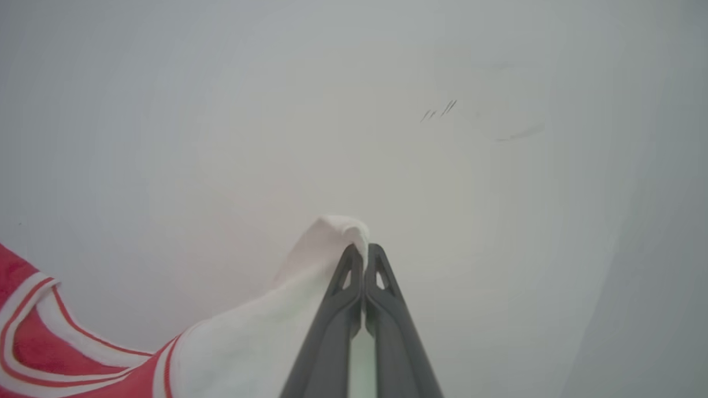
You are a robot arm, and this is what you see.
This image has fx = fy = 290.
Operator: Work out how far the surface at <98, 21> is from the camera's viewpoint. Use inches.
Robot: Estimated at 14.9 inches.
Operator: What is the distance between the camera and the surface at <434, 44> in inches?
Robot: Somewhere near 11.9 inches.
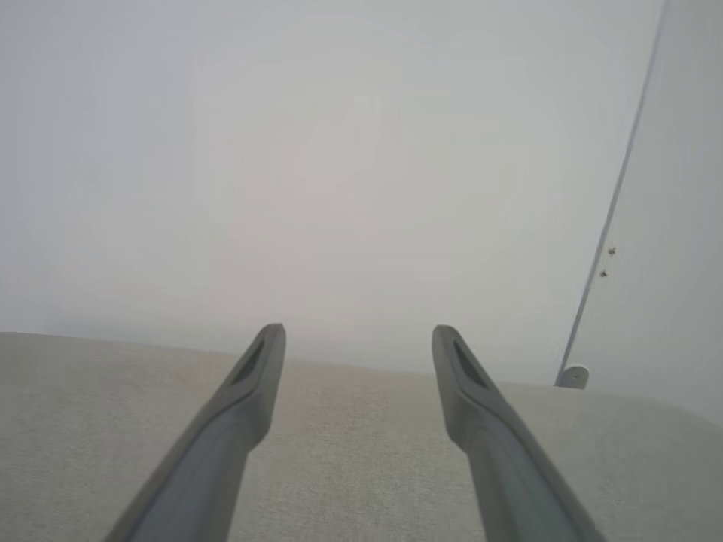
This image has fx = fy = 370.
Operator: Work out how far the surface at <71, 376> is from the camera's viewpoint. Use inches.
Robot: Estimated at 16.8 inches.
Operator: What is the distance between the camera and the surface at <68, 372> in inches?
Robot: Somewhere near 17.0 inches.
